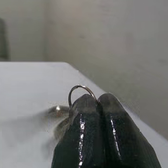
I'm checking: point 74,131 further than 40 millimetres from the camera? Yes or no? yes
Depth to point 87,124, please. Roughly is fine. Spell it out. sixty-eight millimetres
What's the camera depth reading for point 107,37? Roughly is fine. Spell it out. eight hundred seventy-five millimetres
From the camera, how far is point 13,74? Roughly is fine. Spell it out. eight hundred twenty-two millimetres
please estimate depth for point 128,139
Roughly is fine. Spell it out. sixty-four millimetres
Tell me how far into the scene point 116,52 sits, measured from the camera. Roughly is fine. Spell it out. eight hundred thirty-seven millimetres
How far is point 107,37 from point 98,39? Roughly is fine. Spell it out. sixty-five millimetres
